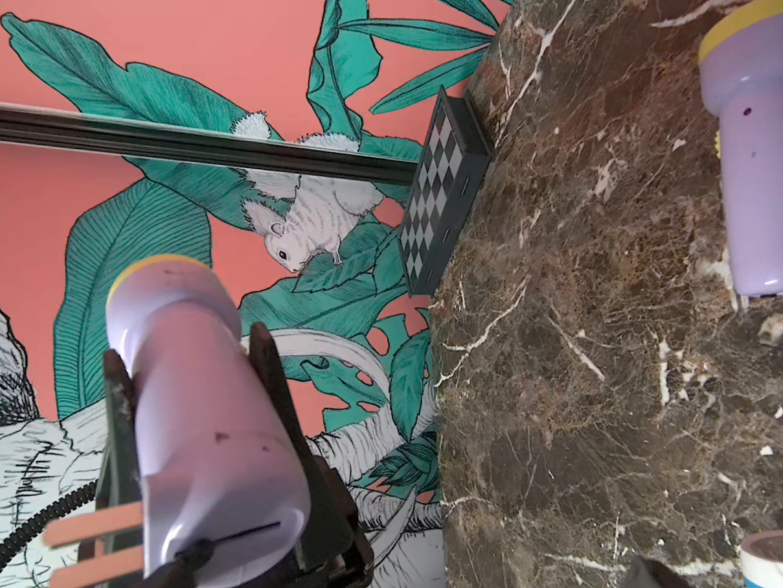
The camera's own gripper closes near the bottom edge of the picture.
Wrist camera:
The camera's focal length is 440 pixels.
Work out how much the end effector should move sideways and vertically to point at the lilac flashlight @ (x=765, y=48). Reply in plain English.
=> Adjust 15.5 centimeters to the right and 10.6 centimeters up.
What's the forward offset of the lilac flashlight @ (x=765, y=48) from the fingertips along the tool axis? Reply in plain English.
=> Estimated 16.2 centimeters.
